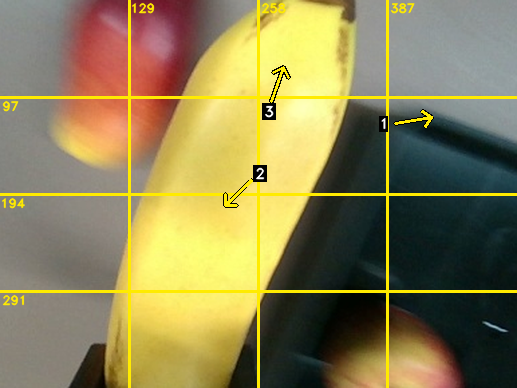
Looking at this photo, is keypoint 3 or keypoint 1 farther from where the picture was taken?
keypoint 1

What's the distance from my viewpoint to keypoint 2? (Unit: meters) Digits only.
0.120

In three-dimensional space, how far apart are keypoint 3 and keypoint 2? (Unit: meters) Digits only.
0.033

